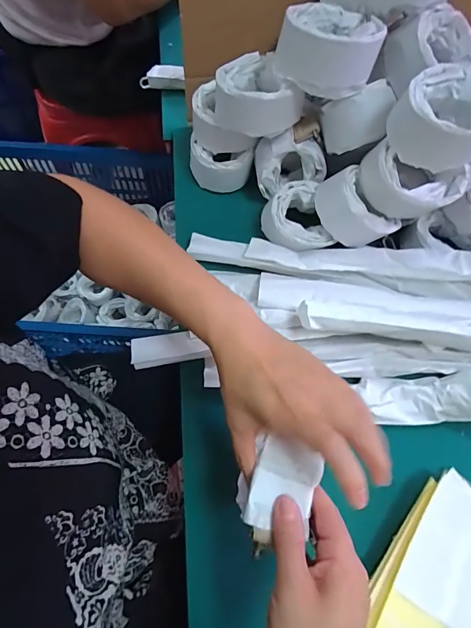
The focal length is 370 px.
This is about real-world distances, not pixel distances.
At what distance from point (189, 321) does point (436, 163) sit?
285mm

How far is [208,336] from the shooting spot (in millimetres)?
305

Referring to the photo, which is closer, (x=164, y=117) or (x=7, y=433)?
(x=7, y=433)

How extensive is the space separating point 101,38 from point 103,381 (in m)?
0.708

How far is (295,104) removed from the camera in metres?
0.394

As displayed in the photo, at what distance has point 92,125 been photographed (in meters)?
0.924

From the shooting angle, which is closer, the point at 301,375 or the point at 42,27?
the point at 301,375

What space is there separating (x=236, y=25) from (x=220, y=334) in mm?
432

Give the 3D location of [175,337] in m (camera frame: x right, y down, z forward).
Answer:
(-0.067, 0.024, 0.413)

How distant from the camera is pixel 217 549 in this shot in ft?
1.359

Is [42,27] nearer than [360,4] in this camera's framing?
No

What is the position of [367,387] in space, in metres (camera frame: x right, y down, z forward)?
(0.144, 0.077, 0.427)

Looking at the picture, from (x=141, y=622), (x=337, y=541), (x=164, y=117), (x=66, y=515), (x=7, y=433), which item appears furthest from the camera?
(x=164, y=117)

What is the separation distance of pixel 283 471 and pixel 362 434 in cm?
6.5

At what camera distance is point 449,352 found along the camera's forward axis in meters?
0.430

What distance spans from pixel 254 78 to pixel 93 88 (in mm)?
569

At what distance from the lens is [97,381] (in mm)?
488

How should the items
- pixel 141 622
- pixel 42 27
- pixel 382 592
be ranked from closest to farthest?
pixel 382 592
pixel 141 622
pixel 42 27

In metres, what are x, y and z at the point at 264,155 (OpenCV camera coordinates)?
(0.034, -0.198, 0.445)

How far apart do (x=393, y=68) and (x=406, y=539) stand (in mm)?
477

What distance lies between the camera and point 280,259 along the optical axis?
0.442 m

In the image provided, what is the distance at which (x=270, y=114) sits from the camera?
15.16 inches

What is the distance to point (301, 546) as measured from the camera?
0.871 ft
